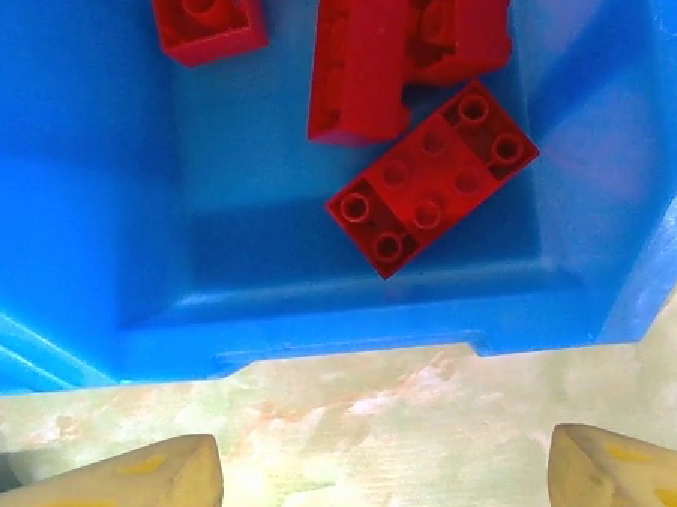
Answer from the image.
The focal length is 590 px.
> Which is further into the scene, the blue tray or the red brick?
The red brick
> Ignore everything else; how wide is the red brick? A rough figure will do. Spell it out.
Thirty-two millimetres
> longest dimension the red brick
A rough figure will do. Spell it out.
Sixty-four millimetres
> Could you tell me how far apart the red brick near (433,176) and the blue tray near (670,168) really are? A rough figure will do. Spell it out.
Ninety-seven millimetres
